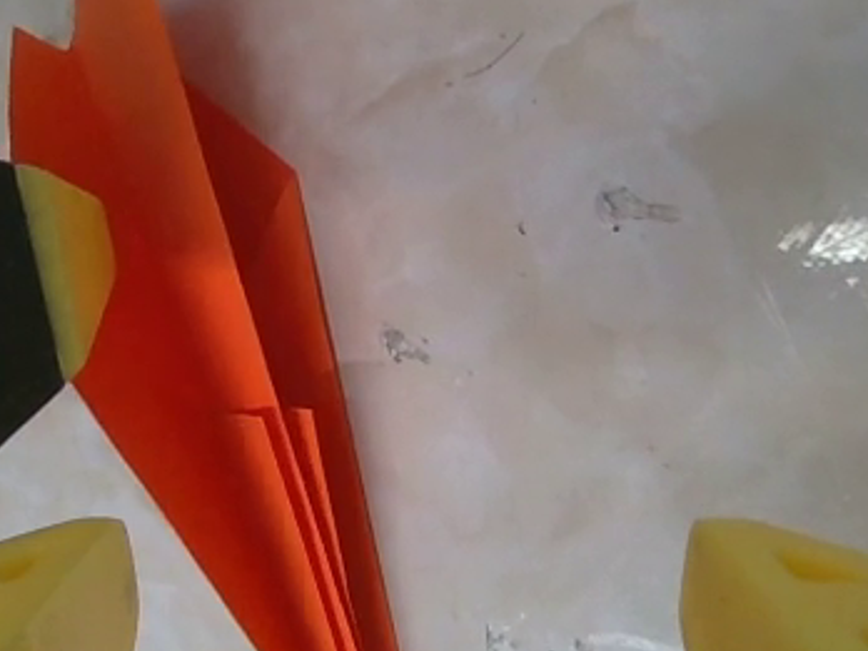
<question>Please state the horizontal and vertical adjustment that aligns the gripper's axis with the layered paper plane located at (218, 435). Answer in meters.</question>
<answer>left: 0.037, down: 0.054</answer>
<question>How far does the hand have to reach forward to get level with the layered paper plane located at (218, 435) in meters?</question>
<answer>0.084</answer>
